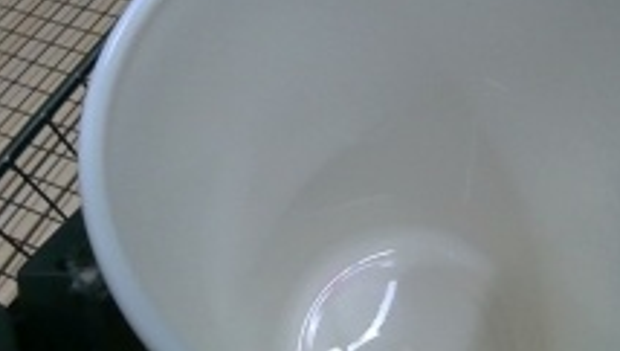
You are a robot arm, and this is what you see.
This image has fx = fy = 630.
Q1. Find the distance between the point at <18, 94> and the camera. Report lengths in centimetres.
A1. 30.5 cm

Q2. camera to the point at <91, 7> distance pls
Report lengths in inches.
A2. 13.1 in

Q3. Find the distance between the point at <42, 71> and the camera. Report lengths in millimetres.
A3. 311 mm

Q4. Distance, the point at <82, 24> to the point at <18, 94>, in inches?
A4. 1.9 in

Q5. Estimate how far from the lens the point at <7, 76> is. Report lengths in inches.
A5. 12.3 in

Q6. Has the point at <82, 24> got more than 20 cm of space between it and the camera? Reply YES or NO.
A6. YES

